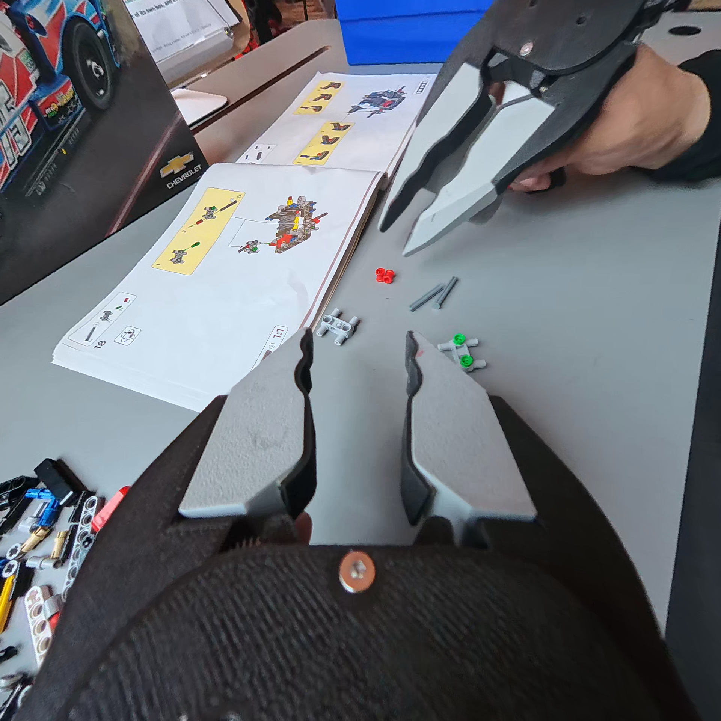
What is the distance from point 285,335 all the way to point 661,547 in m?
0.223

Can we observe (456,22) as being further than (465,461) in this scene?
Yes

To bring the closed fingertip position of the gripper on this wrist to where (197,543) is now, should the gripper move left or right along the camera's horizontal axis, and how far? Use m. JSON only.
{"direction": "left", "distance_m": 0.031}

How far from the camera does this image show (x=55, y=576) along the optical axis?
0.155 metres

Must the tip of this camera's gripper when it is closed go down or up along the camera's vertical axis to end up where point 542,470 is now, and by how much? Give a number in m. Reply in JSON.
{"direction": "down", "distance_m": 0.041}

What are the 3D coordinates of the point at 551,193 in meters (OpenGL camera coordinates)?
(0.165, 0.144, -0.262)

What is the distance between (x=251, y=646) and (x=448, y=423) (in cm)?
6.1

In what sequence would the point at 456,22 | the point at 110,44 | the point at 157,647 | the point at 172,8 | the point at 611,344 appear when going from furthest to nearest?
the point at 456,22, the point at 172,8, the point at 110,44, the point at 611,344, the point at 157,647

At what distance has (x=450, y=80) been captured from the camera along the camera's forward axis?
0.183m

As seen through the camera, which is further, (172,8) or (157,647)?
(172,8)

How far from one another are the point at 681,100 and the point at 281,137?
367 mm

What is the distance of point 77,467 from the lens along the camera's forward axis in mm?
185

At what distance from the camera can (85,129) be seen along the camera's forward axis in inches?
10.53

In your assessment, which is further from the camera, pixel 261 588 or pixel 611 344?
pixel 611 344

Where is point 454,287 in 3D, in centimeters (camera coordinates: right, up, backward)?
(6.9, 5.3, -22.2)

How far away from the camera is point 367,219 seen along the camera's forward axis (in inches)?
10.93

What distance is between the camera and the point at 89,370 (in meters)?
0.224

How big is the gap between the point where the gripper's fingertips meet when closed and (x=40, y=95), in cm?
33.3

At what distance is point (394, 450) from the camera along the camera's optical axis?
16.7 cm

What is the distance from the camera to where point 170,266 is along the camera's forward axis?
27.3 centimetres

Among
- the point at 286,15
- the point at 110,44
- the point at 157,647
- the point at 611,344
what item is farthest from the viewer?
the point at 286,15

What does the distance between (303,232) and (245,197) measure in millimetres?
90

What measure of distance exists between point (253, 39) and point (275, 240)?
2.636 m

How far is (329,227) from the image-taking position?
25.9 cm

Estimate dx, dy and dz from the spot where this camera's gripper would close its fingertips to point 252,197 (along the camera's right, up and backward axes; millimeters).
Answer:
(-107, 146, -146)

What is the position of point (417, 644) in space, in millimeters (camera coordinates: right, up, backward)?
(8, -40, -42)

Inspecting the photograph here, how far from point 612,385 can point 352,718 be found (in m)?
0.198
